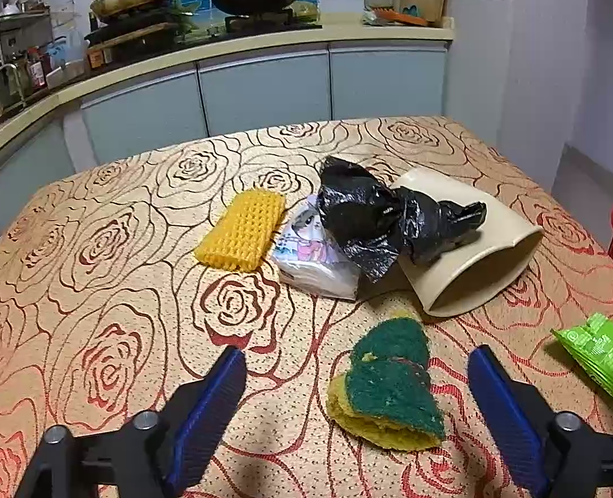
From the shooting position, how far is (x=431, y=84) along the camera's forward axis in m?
0.95

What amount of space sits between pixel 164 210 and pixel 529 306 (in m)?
0.31

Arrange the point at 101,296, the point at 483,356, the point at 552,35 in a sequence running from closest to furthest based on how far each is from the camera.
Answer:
the point at 483,356, the point at 101,296, the point at 552,35

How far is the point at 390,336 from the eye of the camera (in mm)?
148

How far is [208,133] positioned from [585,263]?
3.097 ft

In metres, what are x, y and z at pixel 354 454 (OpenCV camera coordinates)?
(0.018, 0.089, 0.130)

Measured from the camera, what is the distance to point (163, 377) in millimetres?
170

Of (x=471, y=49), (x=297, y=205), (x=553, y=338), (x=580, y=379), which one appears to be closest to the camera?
(x=580, y=379)

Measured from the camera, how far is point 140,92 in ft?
2.64

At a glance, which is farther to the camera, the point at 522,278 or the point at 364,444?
the point at 522,278

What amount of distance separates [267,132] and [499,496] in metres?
0.43

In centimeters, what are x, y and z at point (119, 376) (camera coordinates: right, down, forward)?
(-11.1, 7.1, 17.2)

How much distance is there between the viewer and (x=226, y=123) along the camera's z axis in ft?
3.02

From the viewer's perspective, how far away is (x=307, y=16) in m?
1.21

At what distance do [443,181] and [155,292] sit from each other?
0.669ft

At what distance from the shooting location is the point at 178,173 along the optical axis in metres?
0.37

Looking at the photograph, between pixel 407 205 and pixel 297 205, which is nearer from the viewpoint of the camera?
pixel 407 205

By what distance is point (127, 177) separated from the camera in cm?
38.5

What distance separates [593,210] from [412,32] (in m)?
1.35

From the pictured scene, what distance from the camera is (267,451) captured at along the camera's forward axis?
13.6 centimetres

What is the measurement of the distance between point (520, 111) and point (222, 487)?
1.00 m

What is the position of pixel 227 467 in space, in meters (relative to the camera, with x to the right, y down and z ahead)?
(-0.039, 0.096, 0.130)
